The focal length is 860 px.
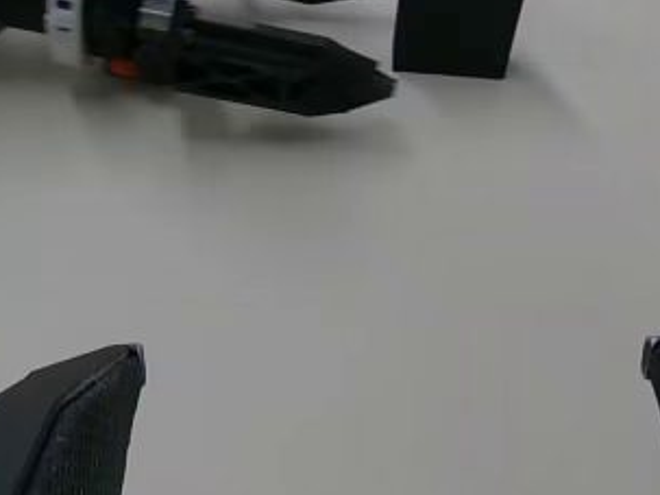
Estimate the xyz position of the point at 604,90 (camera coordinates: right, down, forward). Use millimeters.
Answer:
(107, -61, 341)

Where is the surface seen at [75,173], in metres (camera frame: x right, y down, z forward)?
(-0.084, -0.024, 0.285)

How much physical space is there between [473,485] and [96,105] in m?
0.19

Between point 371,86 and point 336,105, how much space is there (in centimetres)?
1.3

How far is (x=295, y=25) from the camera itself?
0.35 metres

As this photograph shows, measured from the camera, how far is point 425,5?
0.31 metres

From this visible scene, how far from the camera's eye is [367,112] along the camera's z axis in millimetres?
321

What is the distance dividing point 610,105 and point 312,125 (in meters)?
0.12

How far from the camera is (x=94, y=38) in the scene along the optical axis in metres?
0.29

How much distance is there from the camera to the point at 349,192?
28.9cm

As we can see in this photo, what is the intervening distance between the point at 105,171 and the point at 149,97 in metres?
0.04

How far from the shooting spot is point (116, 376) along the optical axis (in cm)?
9.0

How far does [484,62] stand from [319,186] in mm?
87

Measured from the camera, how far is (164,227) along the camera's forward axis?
0.27 m

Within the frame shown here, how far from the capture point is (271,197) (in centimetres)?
28.4

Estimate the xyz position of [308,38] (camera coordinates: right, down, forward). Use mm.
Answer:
(-7, -68, 286)

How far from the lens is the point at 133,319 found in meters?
0.24
